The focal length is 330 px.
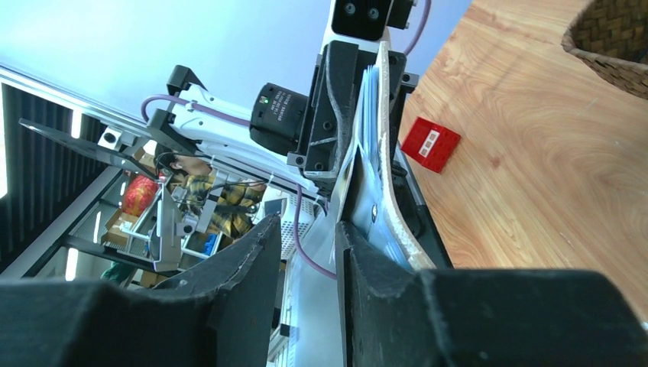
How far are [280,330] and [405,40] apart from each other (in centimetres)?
73.5

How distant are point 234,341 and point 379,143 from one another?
0.084 m

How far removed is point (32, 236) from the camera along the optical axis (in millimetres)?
3876

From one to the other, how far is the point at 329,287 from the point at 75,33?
77.2 centimetres

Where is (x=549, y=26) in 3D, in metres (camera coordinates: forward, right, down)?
(0.395, 0.279, -0.189)

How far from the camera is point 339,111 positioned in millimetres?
198

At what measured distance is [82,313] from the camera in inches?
1.27

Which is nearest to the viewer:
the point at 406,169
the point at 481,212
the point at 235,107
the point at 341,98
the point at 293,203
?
the point at 341,98

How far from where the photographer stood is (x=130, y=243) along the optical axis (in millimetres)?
4087

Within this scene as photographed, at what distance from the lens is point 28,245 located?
385.3cm

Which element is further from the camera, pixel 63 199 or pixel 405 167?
pixel 63 199

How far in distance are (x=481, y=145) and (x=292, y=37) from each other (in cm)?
45.6

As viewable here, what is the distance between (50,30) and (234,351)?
917 millimetres

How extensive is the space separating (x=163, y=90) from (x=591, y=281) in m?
0.866

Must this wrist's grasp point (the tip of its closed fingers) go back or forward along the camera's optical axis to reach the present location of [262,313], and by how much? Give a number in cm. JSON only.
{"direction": "back", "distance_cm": 4.4}

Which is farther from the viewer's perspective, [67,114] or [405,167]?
[67,114]

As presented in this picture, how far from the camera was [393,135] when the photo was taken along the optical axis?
242 millimetres

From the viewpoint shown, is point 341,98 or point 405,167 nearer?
point 341,98

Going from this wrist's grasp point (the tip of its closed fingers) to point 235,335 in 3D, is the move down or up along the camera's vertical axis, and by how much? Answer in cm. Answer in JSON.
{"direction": "down", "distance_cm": 1.7}

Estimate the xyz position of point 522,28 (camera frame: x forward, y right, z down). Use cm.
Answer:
(44.1, 27.4, -20.8)

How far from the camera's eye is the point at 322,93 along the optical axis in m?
0.231

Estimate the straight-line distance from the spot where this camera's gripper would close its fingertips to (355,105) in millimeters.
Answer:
95

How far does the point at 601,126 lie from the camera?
289 millimetres

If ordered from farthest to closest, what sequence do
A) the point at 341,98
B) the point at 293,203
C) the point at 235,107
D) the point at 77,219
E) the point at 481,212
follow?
the point at 77,219 > the point at 293,203 > the point at 235,107 > the point at 481,212 > the point at 341,98

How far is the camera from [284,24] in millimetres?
676

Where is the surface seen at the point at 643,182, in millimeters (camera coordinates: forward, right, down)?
(244, 243, 1)

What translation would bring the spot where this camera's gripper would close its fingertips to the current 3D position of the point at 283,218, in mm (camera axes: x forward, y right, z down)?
(777, -98, 85)
